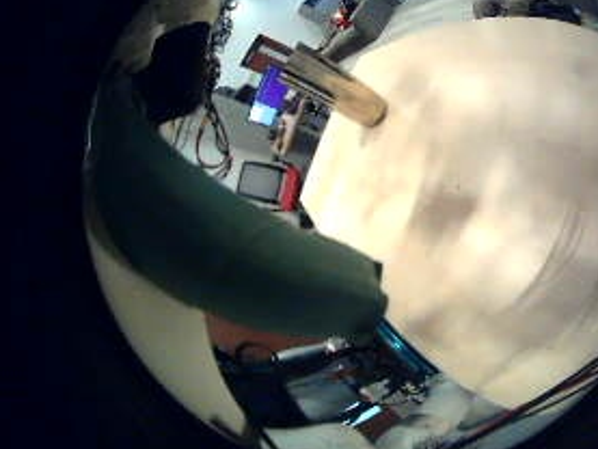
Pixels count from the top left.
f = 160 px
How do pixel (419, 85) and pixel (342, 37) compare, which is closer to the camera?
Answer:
That's pixel (419, 85).
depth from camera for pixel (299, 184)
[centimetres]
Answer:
It's roughly 183.2 cm from the lens.
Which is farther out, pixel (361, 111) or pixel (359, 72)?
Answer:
Pixel (359, 72) is further.
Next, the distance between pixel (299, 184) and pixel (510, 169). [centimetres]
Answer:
approx 181.6 cm
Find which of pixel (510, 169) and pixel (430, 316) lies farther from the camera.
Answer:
Pixel (430, 316) is farther.
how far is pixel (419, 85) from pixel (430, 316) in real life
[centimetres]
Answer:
Around 50.4 cm.
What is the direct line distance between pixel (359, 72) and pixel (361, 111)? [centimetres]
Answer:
Straight line: 37.9 cm.
